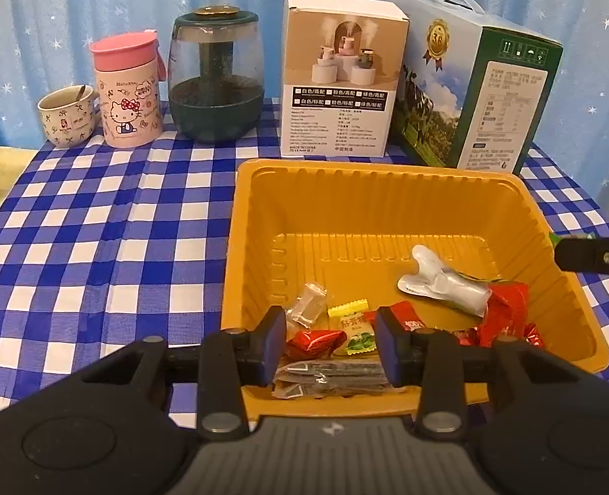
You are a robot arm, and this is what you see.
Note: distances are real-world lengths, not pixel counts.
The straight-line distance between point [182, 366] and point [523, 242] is 12.4 in.
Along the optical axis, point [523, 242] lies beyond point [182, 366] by 8.3 in.
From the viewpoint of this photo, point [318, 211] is 13.0 in away.
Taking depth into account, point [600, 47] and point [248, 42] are 27.8 in apart.
